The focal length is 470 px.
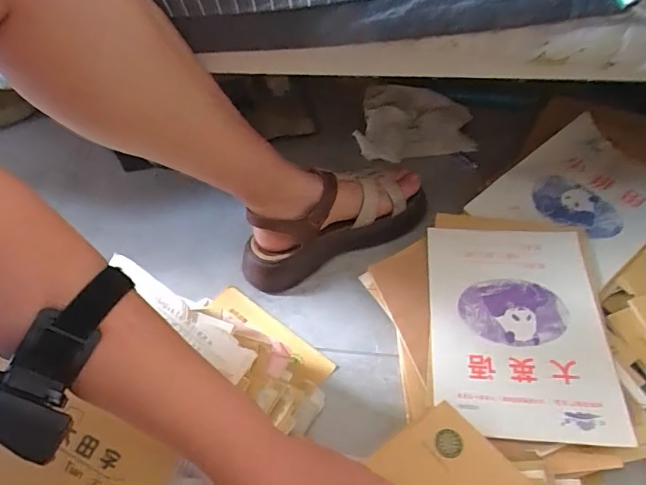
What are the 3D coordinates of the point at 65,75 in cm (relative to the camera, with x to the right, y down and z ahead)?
(-19.7, -12.7, 35.8)

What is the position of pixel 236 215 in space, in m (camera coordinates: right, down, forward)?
(-0.128, -0.040, 0.696)

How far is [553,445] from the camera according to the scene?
1.477ft

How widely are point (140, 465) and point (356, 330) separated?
29.4 centimetres

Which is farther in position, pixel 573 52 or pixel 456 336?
pixel 456 336

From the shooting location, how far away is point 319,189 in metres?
0.58

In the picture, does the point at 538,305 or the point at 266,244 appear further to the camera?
the point at 266,244

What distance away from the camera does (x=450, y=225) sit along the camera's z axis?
62.2 cm

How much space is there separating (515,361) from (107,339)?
0.41m

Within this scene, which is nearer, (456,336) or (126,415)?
(126,415)

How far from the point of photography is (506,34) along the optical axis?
40.5cm

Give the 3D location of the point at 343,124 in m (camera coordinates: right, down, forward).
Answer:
(0.039, -0.230, 0.916)

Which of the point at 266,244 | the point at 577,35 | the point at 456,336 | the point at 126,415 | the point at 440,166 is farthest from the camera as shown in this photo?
the point at 440,166

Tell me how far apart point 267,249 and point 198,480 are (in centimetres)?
29.4

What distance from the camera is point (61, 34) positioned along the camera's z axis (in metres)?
0.33

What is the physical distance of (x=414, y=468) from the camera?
0.41 meters

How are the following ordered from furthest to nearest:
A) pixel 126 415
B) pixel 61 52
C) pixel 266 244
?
pixel 266 244 > pixel 61 52 > pixel 126 415

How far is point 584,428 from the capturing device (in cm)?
45.3

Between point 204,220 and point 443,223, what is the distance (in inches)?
13.95

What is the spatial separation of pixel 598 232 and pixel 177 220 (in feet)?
1.97

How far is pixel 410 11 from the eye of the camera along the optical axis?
1.301ft

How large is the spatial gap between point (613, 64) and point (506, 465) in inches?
14.39

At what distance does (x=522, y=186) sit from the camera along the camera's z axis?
655mm
